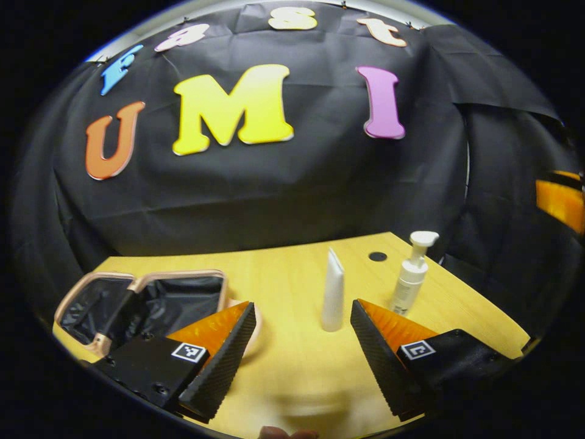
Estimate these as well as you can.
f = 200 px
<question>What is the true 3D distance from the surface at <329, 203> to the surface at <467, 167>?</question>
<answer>64.1 cm.</answer>
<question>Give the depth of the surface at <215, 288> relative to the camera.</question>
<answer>36.0 cm.</answer>
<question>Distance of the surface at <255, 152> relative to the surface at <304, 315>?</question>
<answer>44.0 cm.</answer>
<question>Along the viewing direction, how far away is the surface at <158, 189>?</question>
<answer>45.7 cm.</answer>
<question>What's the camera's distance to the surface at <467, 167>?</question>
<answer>52.4 cm.</answer>
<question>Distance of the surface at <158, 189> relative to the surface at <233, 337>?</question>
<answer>54.3 cm.</answer>
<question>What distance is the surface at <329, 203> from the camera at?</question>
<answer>54.7 cm.</answer>
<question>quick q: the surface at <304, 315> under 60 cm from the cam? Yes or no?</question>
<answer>Yes.</answer>
